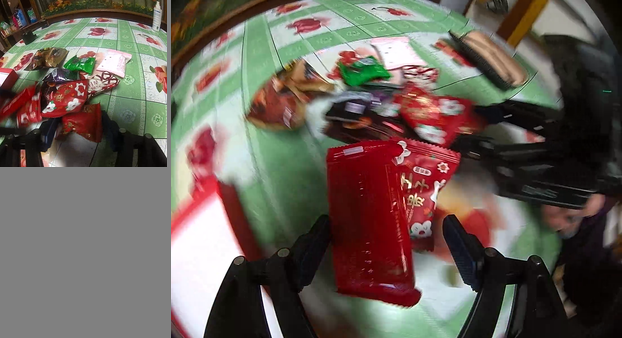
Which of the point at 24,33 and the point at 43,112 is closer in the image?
the point at 43,112

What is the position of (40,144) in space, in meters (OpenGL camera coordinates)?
(-0.035, -0.050, -0.060)

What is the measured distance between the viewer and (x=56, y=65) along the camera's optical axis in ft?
0.58

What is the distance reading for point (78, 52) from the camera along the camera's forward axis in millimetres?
227

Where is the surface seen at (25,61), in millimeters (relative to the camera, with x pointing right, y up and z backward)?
(-187, 74, -255)

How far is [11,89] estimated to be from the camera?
0.19 meters

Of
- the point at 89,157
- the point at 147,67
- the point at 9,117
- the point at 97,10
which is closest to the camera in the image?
the point at 89,157

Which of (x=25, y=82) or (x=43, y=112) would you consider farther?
(x=25, y=82)

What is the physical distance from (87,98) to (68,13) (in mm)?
1258

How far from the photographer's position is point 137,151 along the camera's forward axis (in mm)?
81

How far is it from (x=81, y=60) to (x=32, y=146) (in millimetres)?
159

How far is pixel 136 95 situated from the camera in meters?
0.13

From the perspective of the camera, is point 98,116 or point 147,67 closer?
point 98,116

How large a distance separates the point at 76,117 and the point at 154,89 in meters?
0.14

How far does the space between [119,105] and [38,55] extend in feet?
0.58

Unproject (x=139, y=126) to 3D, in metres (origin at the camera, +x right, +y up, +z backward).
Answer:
(0.078, -0.057, -0.103)

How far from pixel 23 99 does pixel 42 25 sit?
0.58m

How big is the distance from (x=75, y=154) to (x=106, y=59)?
17.0 centimetres

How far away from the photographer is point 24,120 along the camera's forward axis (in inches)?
4.10

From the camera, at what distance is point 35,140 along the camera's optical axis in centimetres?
5.7

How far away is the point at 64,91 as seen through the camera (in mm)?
124

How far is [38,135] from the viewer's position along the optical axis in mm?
63

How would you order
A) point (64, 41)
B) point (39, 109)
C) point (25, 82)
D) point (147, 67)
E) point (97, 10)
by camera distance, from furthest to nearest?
1. point (97, 10)
2. point (64, 41)
3. point (25, 82)
4. point (147, 67)
5. point (39, 109)
